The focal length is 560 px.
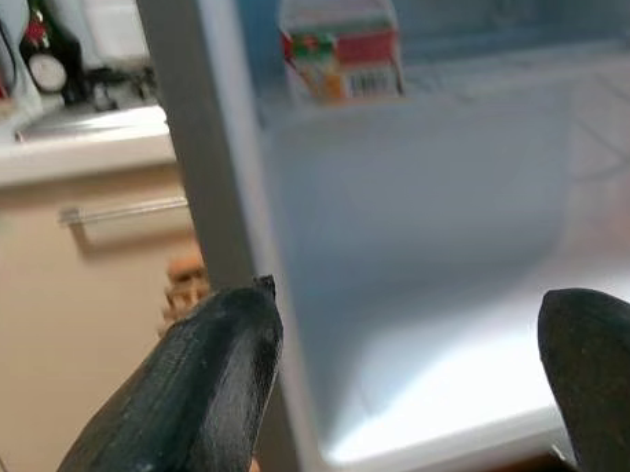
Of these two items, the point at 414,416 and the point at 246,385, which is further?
the point at 414,416

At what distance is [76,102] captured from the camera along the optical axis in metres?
0.807

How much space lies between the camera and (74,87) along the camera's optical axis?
3.290 ft

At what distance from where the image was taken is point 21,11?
1025 millimetres

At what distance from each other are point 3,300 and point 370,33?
0.573 meters

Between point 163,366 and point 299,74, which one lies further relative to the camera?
point 299,74

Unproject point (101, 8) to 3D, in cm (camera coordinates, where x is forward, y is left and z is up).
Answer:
(86.2, 31.3, 33.4)

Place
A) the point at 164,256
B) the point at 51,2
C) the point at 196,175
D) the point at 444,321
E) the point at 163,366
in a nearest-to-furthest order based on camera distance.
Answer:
1. the point at 163,366
2. the point at 196,175
3. the point at 444,321
4. the point at 164,256
5. the point at 51,2

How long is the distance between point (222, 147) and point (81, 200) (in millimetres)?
477

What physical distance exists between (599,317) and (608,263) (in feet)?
1.456

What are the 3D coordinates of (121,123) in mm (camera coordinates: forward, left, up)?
(660, 218, 128)

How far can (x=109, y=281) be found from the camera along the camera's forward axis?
27.52 inches

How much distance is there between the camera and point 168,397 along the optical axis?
6.5 centimetres

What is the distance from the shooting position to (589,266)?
46.7cm

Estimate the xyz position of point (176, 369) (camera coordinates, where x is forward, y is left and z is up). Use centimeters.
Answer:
(6.9, 1.7, -1.6)

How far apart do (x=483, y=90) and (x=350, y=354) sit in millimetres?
209

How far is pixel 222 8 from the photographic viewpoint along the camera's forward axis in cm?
22.1

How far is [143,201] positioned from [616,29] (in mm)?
519

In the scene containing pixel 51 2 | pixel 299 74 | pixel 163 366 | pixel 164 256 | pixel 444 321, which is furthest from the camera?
pixel 51 2

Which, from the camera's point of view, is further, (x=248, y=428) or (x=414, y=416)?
(x=414, y=416)

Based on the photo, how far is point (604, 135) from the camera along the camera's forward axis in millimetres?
477

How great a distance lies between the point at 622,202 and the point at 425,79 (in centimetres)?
24.2

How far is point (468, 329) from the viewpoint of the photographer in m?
0.419
